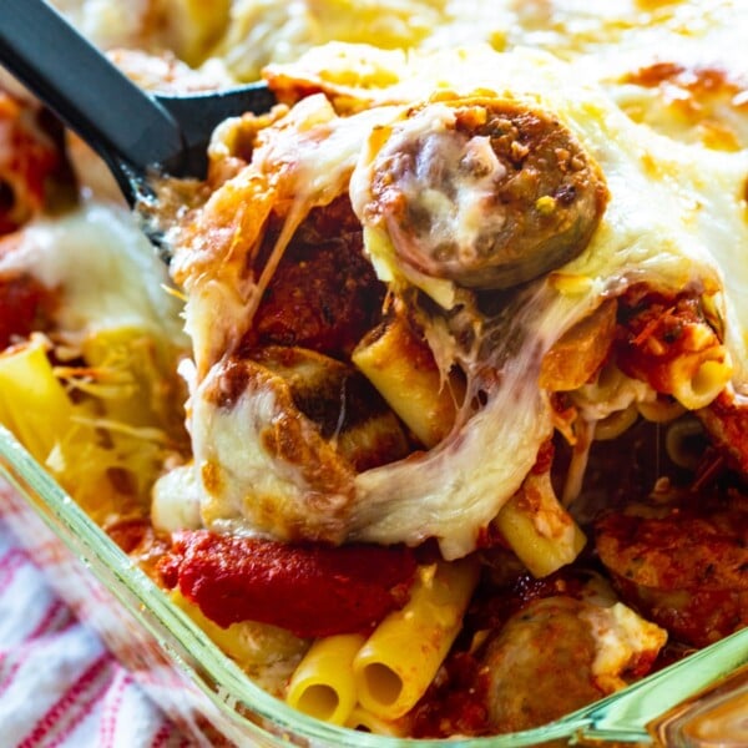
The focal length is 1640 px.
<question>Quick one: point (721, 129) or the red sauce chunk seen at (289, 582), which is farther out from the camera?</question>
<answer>point (721, 129)</answer>
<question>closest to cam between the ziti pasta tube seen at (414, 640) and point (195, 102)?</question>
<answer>ziti pasta tube seen at (414, 640)</answer>
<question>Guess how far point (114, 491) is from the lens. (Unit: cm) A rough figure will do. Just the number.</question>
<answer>33</answer>
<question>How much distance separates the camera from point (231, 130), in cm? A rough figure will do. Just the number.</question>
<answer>32</answer>
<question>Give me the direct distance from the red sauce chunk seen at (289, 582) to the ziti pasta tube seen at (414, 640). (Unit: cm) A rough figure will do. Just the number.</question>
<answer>2</answer>
